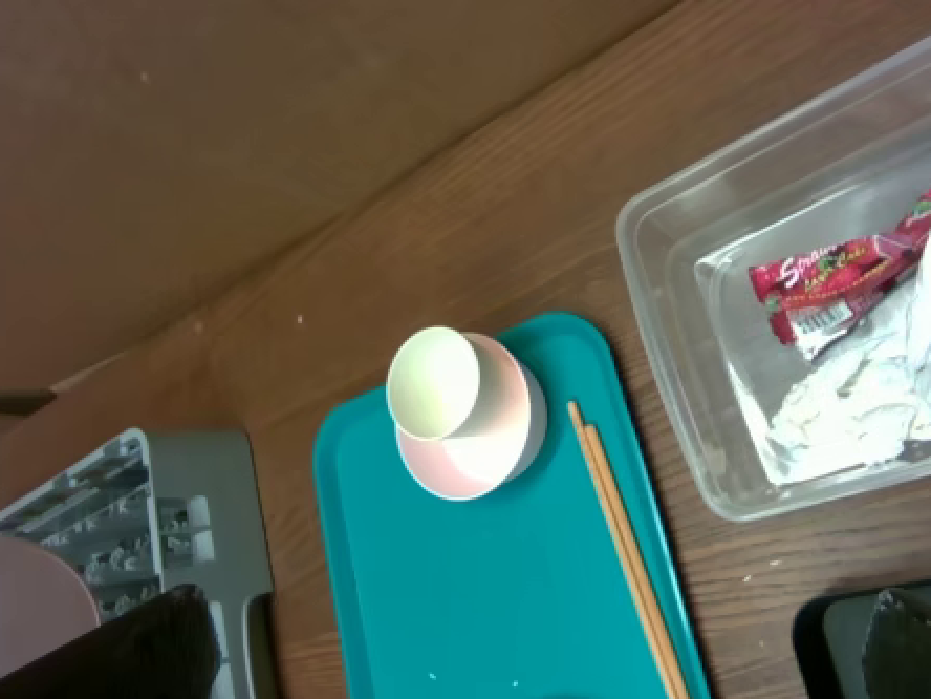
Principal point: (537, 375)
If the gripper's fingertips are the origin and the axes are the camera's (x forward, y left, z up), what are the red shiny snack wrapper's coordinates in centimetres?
(28.5, -15.9, 8.4)
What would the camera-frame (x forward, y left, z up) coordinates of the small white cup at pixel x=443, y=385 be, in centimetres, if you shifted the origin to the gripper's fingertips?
(36.1, 6.3, 2.8)
